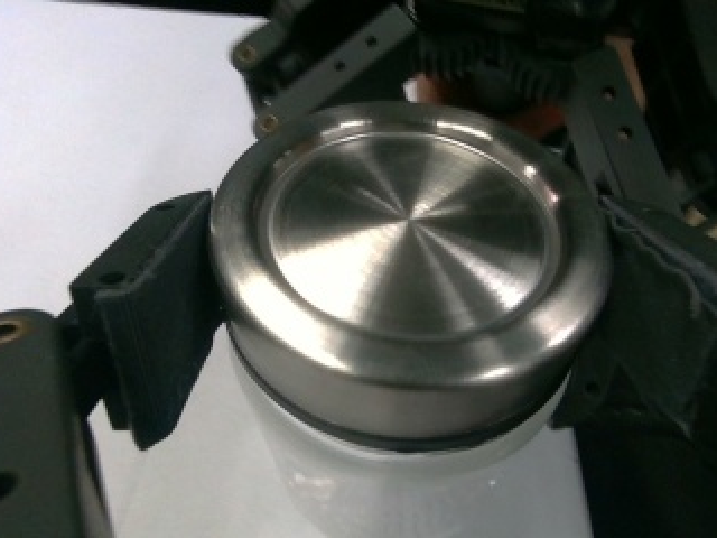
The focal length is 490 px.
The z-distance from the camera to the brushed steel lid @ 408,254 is 8.6 cm.
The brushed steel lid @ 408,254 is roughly 6.7 cm across.
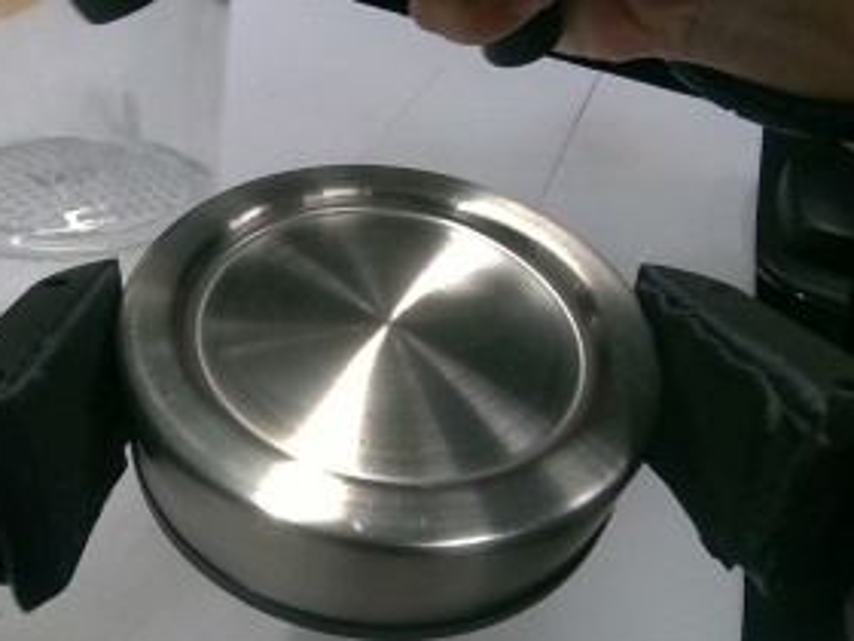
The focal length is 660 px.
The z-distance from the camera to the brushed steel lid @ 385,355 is 9.4 cm.
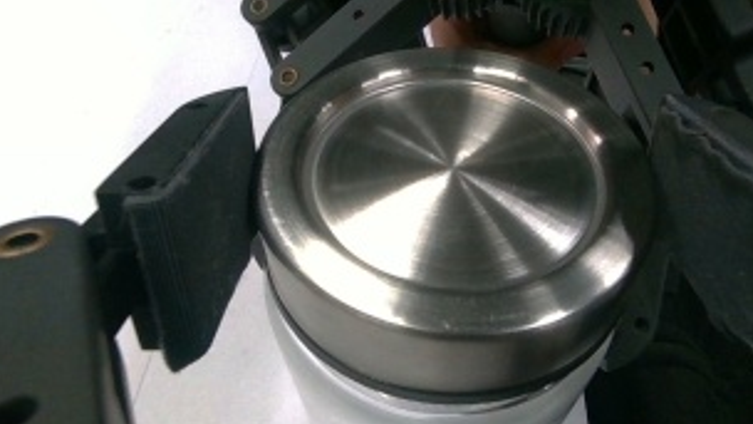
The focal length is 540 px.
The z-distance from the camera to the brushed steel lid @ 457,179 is 9.1 cm.
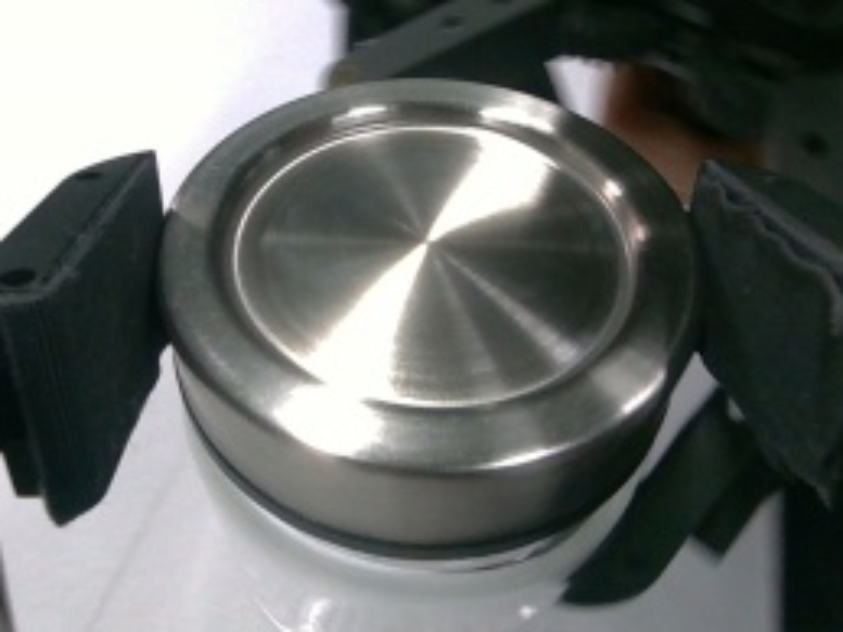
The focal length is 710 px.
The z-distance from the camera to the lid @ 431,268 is 9.2 cm.
